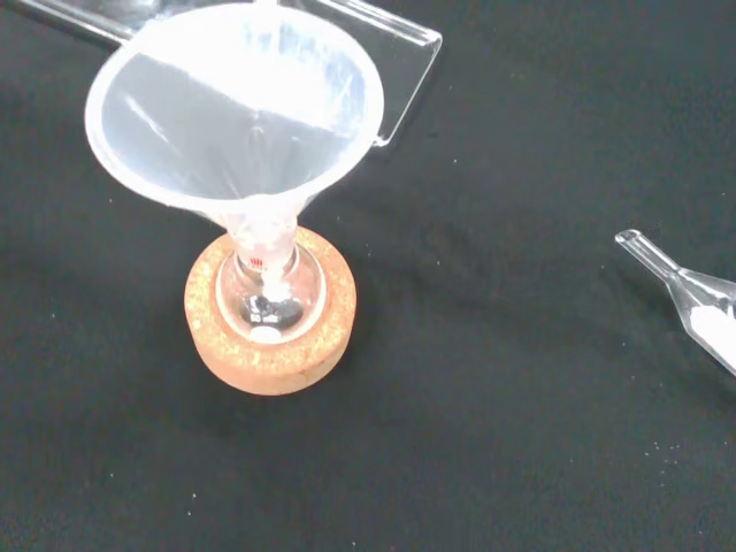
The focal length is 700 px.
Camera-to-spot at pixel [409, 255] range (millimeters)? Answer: 377 mm
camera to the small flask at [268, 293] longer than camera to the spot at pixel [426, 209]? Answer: no
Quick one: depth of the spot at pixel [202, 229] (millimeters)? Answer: 369 mm
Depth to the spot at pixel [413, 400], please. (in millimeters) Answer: 340 mm
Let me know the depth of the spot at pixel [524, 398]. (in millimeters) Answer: 347 mm
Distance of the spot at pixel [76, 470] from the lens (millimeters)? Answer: 309 mm
